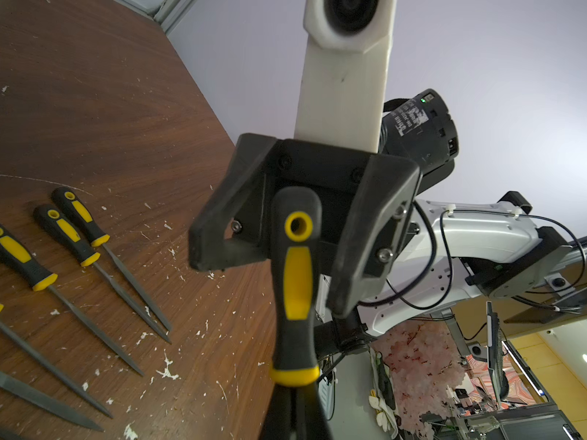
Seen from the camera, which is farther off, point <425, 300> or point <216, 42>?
point <216, 42>
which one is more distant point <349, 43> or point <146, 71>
point <146, 71>
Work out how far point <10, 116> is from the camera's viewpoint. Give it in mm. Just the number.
243
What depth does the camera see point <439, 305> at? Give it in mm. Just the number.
414
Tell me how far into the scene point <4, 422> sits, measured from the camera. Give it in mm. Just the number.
149
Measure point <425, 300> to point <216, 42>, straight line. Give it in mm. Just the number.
741
